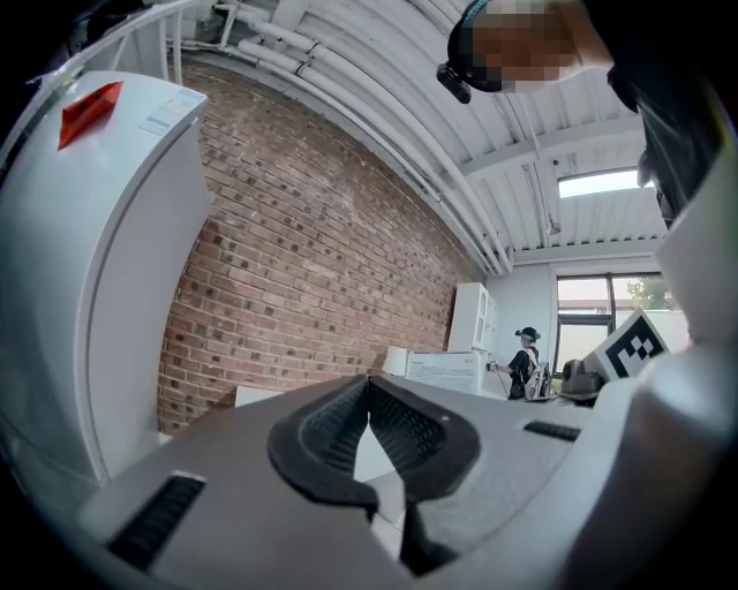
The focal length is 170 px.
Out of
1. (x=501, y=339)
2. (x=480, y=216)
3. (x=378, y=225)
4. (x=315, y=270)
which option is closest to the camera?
(x=315, y=270)

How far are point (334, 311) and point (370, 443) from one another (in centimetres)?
68.6

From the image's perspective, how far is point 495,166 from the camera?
112.6cm

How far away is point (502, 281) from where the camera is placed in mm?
2516

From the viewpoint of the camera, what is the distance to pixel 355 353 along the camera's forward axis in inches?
42.63

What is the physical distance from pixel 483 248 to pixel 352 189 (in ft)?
6.503

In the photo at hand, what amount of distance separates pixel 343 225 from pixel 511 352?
2862mm

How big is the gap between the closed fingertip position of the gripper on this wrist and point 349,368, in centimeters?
104.7

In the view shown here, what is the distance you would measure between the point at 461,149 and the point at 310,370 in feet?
7.102

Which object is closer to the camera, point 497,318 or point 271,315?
point 271,315

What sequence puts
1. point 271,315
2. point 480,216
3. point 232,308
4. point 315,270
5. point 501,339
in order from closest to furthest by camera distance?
point 232,308 < point 271,315 < point 315,270 < point 480,216 < point 501,339

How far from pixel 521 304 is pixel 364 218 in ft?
8.970

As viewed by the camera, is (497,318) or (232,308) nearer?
(232,308)

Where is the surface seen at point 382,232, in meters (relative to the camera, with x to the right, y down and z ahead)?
(0.108, -0.440, 1.231)

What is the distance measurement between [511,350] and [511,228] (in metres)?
1.797

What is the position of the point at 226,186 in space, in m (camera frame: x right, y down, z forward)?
(-0.685, -0.517, 0.628)

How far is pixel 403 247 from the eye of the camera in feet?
4.487

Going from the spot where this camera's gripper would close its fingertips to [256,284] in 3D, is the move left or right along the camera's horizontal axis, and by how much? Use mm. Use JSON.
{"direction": "left", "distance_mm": 534}

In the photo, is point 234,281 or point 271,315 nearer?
point 234,281

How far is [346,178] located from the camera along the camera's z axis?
1.047 metres

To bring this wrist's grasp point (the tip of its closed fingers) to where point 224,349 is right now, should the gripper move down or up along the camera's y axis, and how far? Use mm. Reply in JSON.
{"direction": "down", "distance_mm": 211}

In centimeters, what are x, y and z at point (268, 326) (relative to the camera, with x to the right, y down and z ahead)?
(-48.4, 16.9, 77.3)

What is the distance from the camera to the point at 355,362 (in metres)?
1.082

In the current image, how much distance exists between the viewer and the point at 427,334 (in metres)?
1.569

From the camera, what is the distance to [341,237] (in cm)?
103.0

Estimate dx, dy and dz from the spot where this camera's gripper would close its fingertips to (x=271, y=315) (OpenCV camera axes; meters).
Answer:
(-0.478, 0.060, 0.676)

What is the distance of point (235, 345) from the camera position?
67.5 centimetres
